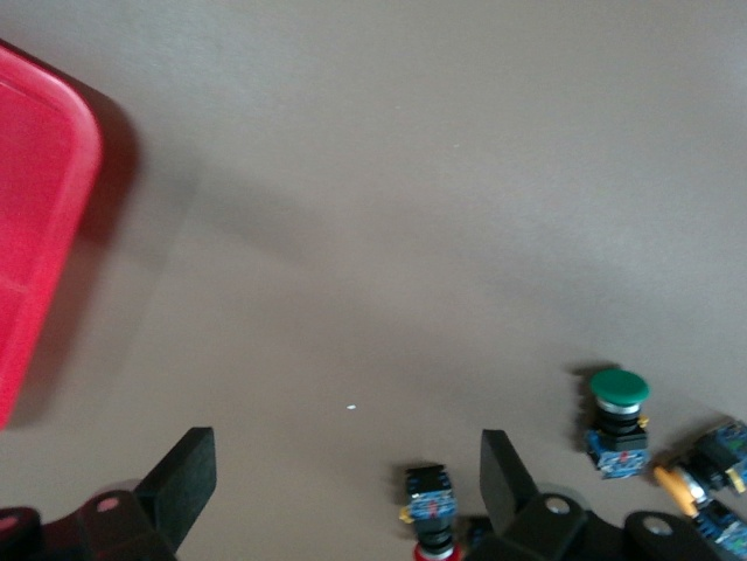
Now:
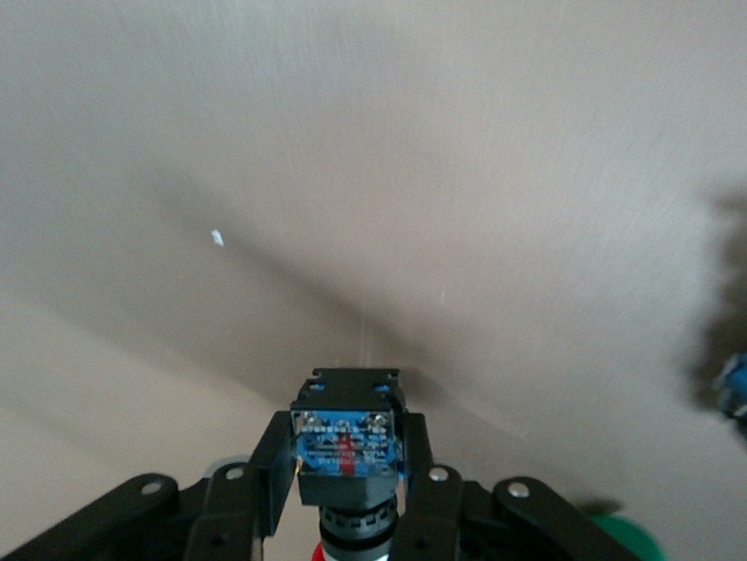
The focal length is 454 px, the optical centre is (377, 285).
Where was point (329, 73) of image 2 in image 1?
[410, 351]
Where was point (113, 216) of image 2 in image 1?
[302, 413]
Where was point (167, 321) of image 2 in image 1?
[328, 456]
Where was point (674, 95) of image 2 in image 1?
[544, 351]
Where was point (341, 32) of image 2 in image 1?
[415, 336]
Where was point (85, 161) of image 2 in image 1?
[289, 391]
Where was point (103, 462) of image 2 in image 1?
[285, 531]
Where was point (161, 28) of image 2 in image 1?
[333, 337]
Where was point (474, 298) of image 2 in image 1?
[475, 429]
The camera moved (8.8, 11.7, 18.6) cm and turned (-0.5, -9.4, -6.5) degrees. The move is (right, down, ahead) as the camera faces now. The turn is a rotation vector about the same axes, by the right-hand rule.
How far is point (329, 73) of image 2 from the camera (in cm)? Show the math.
In image 1: (410, 351)
Lens distortion: small
Corrected for the turn = (410, 351) rotated by (0.5, 9.4, 6.5) degrees = (478, 356)
Parallax in y = 356 - 73 = 283 px
Pixels from centre = 356 - 285 = 71 px
Depth = (focal length * move down - pixels from centre * move ahead) / parallax = (454 * 11.7 - 71 * 18.6) / 283 = (5311.8 - 1320.6) / 283 = 3991.2 / 283 = 14.1 cm
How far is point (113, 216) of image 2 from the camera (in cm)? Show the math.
In image 1: (302, 413)
Lens distortion: small
Corrected for the turn = (302, 413) rotated by (0.5, 9.4, 6.5) degrees = (364, 402)
Parallax in x = 364 - 113 = 251 px
Pixels from centre = 364 - 377 = -13 px
Depth = (focal length * move right - pixels from centre * move ahead) / parallax = (454 * 8.8 - (-13) * 18.6) / 251 = (3995.2 - (-241.8)) / 251 = 4237 / 251 = 16.9 cm
